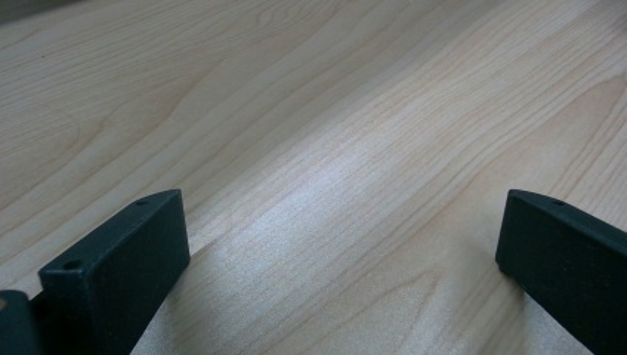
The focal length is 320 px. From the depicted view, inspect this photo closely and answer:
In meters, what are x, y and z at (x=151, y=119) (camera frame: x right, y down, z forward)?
(-0.084, -0.030, 0.165)

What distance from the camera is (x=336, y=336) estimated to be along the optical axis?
0.354ft

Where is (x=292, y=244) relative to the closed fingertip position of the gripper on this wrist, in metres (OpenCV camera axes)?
(-0.018, 0.019, 0.012)

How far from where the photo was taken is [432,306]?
4.47 inches

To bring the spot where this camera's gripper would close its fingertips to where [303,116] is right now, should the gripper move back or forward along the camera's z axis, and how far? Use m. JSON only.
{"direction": "forward", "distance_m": 0.055}

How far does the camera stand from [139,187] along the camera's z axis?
139mm

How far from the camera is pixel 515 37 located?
219mm

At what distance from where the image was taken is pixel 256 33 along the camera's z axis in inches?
8.64

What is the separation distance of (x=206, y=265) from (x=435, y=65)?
0.566 feet

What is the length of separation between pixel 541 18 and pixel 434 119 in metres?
0.15

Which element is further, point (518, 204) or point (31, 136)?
point (31, 136)

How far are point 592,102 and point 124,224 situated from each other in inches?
8.87

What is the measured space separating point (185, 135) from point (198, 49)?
7.8 cm

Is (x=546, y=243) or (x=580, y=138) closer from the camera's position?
(x=546, y=243)

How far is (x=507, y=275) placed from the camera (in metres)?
0.12

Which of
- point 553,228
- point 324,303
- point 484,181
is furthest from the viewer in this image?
point 484,181

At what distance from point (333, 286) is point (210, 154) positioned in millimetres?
82

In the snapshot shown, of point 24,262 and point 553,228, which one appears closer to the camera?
point 553,228

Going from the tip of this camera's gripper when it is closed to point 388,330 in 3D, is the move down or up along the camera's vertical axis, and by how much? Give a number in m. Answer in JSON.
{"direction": "down", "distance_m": 0.045}

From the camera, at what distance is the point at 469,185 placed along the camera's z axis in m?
0.14

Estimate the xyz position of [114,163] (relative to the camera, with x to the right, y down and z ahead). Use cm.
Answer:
(-9.2, -0.7, 14.7)

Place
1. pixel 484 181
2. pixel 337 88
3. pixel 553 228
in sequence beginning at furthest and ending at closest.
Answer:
pixel 337 88, pixel 484 181, pixel 553 228

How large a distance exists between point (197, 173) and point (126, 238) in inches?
3.03

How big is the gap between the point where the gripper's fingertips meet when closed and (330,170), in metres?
0.04

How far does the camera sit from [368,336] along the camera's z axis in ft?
0.35

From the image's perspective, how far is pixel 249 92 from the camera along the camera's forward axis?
180 mm

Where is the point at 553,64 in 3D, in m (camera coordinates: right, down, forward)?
(0.149, -0.071, 0.198)
